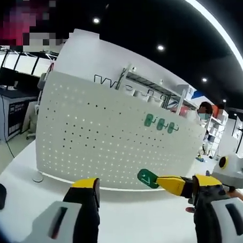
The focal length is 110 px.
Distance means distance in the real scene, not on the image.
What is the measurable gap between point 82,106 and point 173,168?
46.1cm

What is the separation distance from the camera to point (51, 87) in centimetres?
29.3

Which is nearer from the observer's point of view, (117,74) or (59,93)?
(59,93)

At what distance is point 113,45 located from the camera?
7.874 ft

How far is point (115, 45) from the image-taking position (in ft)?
7.941

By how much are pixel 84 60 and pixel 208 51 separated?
282.4cm

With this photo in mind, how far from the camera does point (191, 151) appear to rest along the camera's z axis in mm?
462

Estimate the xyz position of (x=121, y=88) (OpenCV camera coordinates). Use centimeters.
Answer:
(-0.9, -64.9, 218.1)

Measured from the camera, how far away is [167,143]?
41.6 cm

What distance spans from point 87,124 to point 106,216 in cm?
30.0

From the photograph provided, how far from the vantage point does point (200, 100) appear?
3335mm

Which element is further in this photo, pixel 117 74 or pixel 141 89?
pixel 141 89

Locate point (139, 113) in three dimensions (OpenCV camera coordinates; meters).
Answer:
(0.058, -0.027, 0.367)

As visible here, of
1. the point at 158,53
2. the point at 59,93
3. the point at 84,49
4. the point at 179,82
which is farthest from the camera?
the point at 179,82

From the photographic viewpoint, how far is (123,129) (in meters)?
0.367

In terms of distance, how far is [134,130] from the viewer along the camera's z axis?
376 mm

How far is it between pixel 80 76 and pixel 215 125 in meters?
4.847

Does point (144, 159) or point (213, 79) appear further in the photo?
point (213, 79)

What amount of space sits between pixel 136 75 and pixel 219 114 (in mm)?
3962

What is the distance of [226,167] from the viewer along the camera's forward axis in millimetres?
122

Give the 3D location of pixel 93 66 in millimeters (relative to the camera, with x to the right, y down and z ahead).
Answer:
(-719, -1287, 2421)

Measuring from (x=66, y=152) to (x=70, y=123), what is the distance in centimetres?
9.9

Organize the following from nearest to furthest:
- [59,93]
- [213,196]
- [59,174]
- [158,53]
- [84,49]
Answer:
[213,196], [59,93], [59,174], [84,49], [158,53]
